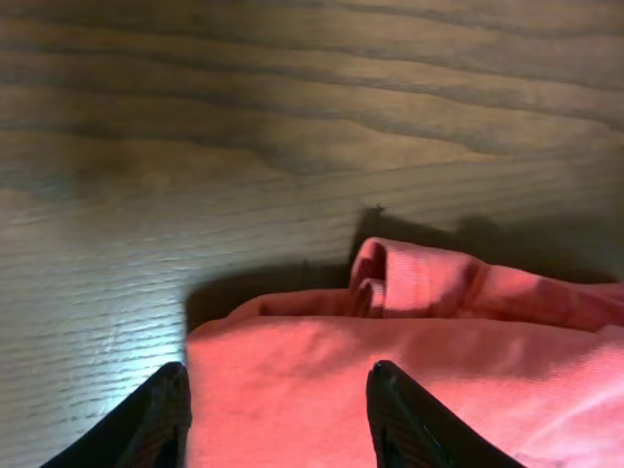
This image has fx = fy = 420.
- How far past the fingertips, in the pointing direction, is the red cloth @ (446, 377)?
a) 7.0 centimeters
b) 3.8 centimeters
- b
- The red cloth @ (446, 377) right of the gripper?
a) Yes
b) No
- a
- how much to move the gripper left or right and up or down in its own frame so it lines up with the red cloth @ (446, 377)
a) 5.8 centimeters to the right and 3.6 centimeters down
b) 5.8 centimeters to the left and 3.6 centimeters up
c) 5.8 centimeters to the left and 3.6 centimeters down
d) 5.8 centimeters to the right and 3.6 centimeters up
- a
